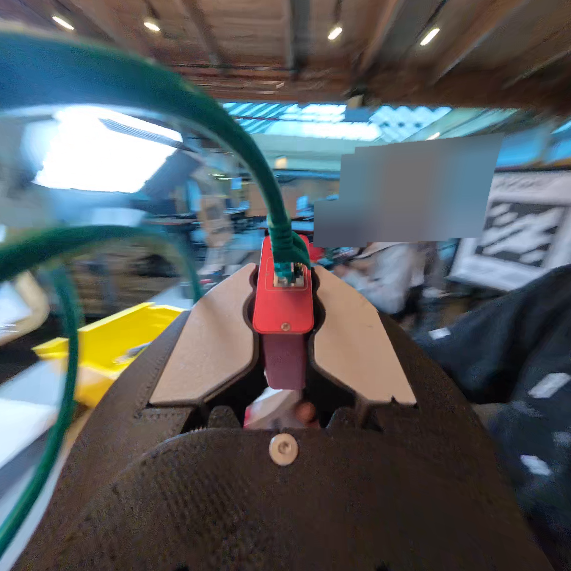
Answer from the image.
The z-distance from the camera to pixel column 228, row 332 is 8.3 centimetres.
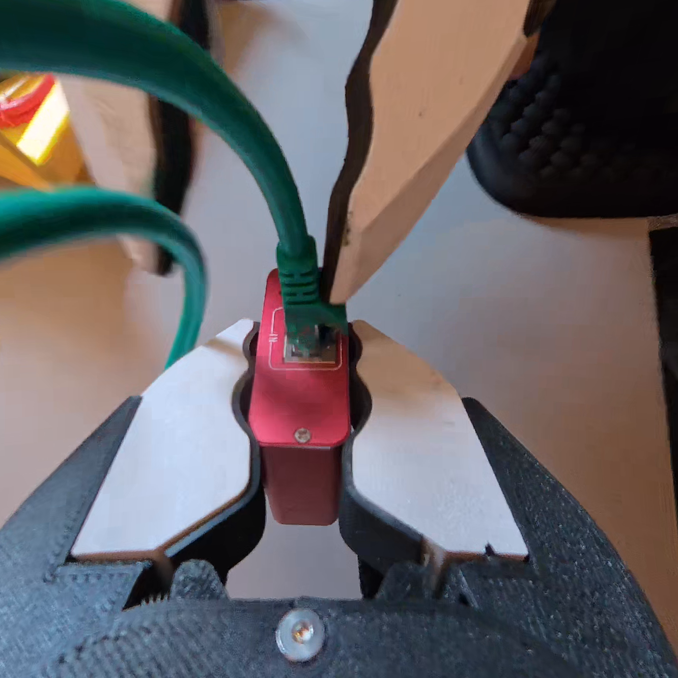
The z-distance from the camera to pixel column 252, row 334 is 11.6 centimetres.
